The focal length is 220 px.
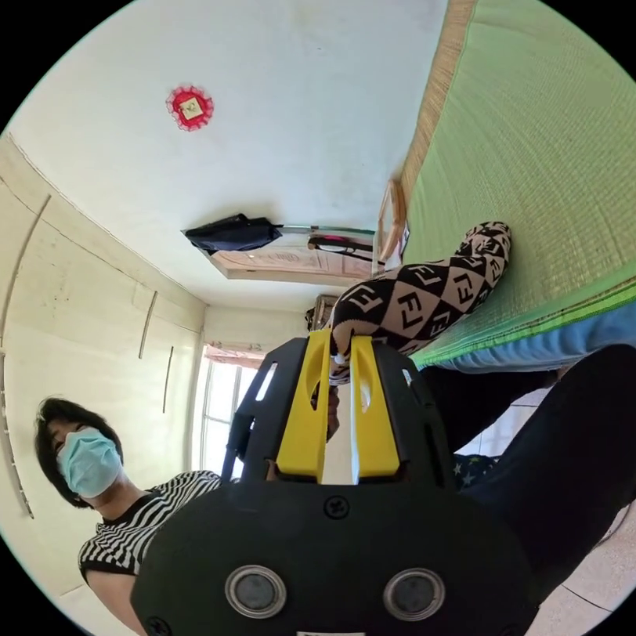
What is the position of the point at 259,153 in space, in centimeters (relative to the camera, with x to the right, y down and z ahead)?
(-35.6, -95.9, 107.8)

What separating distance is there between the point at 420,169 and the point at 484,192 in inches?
22.05

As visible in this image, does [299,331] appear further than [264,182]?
Yes

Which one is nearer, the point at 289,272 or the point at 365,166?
the point at 365,166

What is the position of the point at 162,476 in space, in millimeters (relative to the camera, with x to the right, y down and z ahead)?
(-2731, 2554, 2552)

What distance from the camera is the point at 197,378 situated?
11.684 ft

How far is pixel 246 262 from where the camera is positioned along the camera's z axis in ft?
8.17

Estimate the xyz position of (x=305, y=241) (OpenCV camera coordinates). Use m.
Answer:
(-0.111, -0.657, 1.840)

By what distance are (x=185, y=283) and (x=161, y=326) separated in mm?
730

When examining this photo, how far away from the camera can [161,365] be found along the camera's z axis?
2861 mm

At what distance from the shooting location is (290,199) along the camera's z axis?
4.688 feet

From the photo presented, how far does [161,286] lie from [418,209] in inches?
130.86

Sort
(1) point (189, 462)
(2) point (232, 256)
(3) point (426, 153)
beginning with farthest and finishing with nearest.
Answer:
(1) point (189, 462) → (2) point (232, 256) → (3) point (426, 153)

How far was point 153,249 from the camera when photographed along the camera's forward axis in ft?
7.06

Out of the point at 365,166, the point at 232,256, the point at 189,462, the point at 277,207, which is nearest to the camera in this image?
the point at 365,166

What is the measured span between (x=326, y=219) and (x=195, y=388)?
3.58 metres

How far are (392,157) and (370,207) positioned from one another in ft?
1.41

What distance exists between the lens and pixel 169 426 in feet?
9.60

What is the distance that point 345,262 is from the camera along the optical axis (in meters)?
2.17

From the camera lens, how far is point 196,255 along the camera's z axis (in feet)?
7.50

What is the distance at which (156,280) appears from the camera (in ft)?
8.67

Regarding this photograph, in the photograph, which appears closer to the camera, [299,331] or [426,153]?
[426,153]

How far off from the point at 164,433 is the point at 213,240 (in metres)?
3.17
